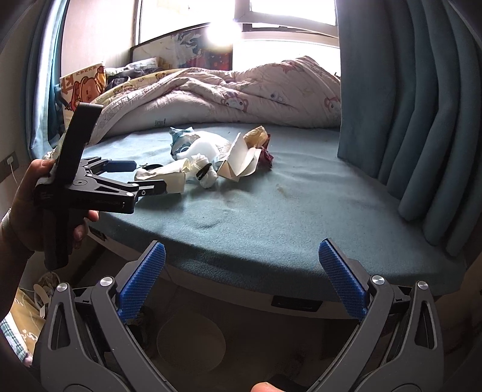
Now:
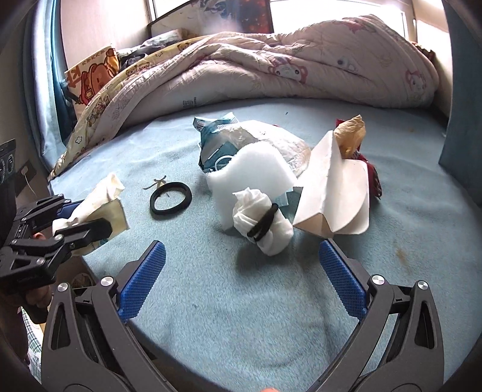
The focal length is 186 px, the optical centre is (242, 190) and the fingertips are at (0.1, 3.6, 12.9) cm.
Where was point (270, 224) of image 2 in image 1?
[207, 171]
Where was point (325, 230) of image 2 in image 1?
[232, 174]
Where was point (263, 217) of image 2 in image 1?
[204, 167]
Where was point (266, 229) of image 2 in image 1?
[205, 173]
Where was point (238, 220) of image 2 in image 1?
[193, 166]
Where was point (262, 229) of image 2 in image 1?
[203, 172]
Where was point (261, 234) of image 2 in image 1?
[202, 175]
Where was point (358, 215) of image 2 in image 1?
[249, 167]
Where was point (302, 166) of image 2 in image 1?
[226, 152]
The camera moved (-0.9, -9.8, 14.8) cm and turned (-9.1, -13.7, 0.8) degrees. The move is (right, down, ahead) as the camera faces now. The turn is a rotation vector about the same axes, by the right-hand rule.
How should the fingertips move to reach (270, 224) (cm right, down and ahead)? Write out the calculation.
Same point in image 1: (207, 171)
Lens distortion: small
With the camera's turn undone = (207, 171) rotated by (9.1, 13.7, -0.8) degrees = (251, 141)
Shift in y = 141 - 224 = -83 px
Pixels from centre = 141 - 190 = -49 px
Depth = (focal length * move down - pixels from centre * move ahead) / shift = (186 * (-9.8) - (-49) * 14.8) / (-83) = (-1822.8 - (-725.2)) / (-83) = -1097.6 / (-83) = 13.2 cm
Right of the camera = (x - centre x) * depth / focal length = (270 - 242) * 13.2 / 186 = 2.0 cm
Down from the camera = (y - centre y) * depth / focal length = (224 - 190) * 13.2 / 186 = 2.4 cm
Offset = (right, down, depth) - fingertips = (2.0, 2.4, 13.2) - (0.1, 3.6, 12.9) = (1.9, -1.2, 0.3) cm
Between the fingers? maybe
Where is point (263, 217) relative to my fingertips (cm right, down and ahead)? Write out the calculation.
Same point in image 1: (204, 167)
Lens distortion: small
With the camera's turn undone = (204, 167) rotated by (9.1, 13.7, -0.8) degrees = (248, 137)
Shift in y = 137 - 217 = -80 px
Pixels from centre = 137 - 190 = -53 px
Depth = (focal length * move down - pixels from centre * move ahead) / shift = (186 * (-9.8) - (-53) * 14.8) / (-80) = (-1822.8 - (-784.4)) / (-80) = -1038.4 / (-80) = 13.0 cm
Right of the camera = (x - centre x) * depth / focal length = (263 - 242) * 13.0 / 186 = 1.5 cm
Down from the camera = (y - centre y) * depth / focal length = (217 - 190) * 13.0 / 186 = 1.9 cm
Offset = (right, down, depth) - fingertips = (1.5, 1.9, 13.0) - (0.1, 3.6, 12.9) = (1.4, -1.7, 0.1) cm
Between the fingers? maybe
